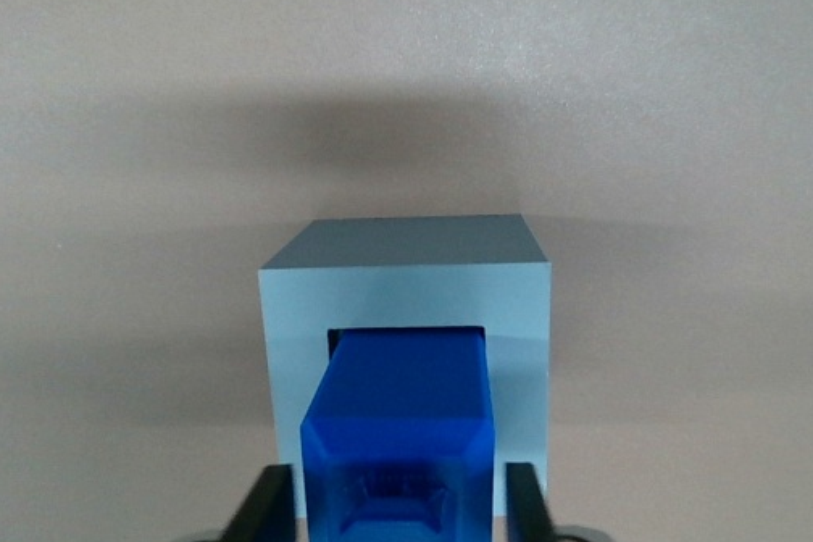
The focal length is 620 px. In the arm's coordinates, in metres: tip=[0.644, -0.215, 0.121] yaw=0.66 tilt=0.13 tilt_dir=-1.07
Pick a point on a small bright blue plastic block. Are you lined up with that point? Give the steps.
Small bright blue plastic block: pixel (397, 425)
Going straight down, the gripper lands at: (403, 477)
Gap right in the image ≈ -0.001 m
Gap up in the image ≈ 0.016 m
Image right, in the arm's axes = (cos(yaw), sin(yaw)) = (cos(0.66), sin(0.66)) = (0.790, 0.613)
Image up, in the arm's axes = (-sin(yaw), cos(yaw)) = (-0.613, 0.790)
Move = gap right · image right + gap up · image up = -0.001 · (0.790, 0.613) + 0.016 · (-0.613, 0.790) = (-0.011, 0.012) m
Target = tip + move = (0.644, -0.215) + (-0.011, 0.012) = (0.633, -0.203) m
Length of the move = √((-0.011)² + 0.012²) = 0.016 m
Lined up (within 0.02 m)? 0.016 < 0.02, so yes
